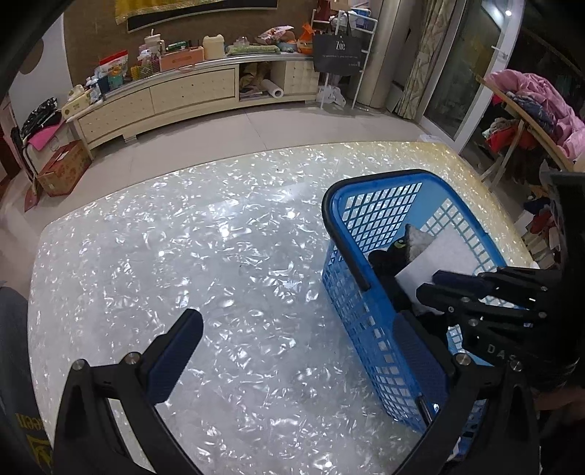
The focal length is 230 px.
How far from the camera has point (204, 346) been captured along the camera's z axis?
222mm

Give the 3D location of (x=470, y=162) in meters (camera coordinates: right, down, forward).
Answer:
(1.589, -0.747, 1.473)

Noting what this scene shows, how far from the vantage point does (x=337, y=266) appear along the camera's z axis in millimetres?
209

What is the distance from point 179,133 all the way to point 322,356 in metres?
1.442

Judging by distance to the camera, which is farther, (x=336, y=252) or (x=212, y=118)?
(x=212, y=118)

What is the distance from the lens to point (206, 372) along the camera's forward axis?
20.6 centimetres

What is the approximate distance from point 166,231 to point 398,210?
32.0 cm

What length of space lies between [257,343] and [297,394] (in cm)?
7.4

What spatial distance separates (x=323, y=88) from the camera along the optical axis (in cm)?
140.0

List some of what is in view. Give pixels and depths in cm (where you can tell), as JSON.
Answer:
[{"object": "clothes rack", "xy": [543, 128]}, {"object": "basket", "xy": [366, 322], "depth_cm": 17.5}, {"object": "long cream sideboard", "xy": [190, 95], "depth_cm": 105.6}, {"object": "cardboard box", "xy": [62, 168]}, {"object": "white cloth", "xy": [438, 256], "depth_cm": 17.9}]

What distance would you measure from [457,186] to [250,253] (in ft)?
1.758

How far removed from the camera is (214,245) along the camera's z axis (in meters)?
0.292

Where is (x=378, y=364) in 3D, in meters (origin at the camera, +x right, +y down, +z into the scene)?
(0.077, 0.112, 0.177)

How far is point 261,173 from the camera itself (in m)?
0.376

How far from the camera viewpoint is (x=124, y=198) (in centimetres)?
31.7

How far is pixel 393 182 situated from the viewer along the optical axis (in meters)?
0.206

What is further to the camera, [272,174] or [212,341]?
[272,174]
